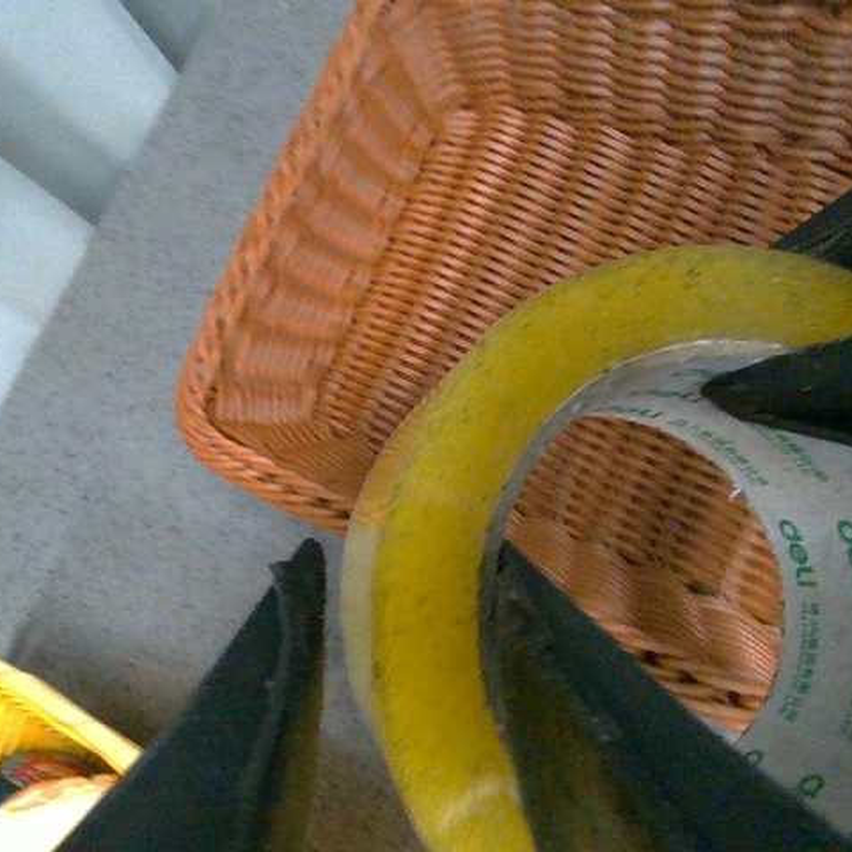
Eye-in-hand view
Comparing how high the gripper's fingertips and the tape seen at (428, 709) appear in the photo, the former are higher.
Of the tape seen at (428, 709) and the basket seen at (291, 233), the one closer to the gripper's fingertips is the tape.
